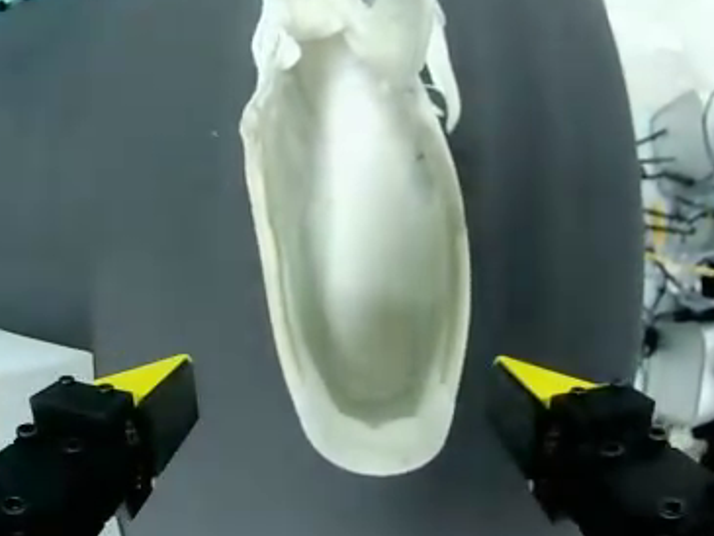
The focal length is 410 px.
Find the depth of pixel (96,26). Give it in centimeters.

around 24.0 cm

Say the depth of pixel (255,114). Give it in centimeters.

around 11.7 cm

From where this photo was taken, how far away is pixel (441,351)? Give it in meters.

around 0.134 m

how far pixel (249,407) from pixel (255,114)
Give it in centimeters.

around 17.7 cm

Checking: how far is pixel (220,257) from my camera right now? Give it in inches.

around 9.2 in

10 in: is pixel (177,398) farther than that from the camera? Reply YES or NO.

NO

